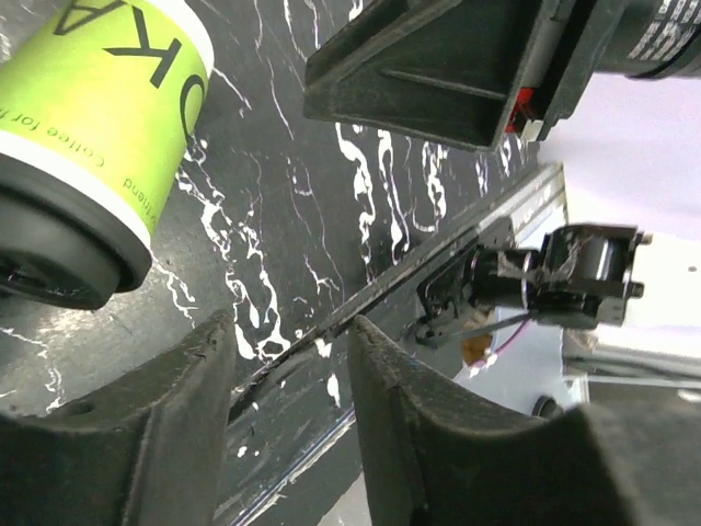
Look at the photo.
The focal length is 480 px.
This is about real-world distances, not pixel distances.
The direct distance between the spot at (192, 343) and the spot at (378, 427) works out to 0.048 m.
The direct distance between the spot at (130, 230) and the spot at (431, 398) works out to 0.114 m.
The direct distance between the spot at (623, 94) and the spot at (131, 238) works out to 0.659 m.
The camera sees the spot at (192, 343) at a depth of 0.111 m.
Out of the spot at (623, 94) and the spot at (431, 398), the one further from the camera is the spot at (623, 94).
The estimated depth of the spot at (130, 230) from the camera is 0.150 m.
From the viewpoint of this photo, the spot at (378, 427) is 0.104 m away.
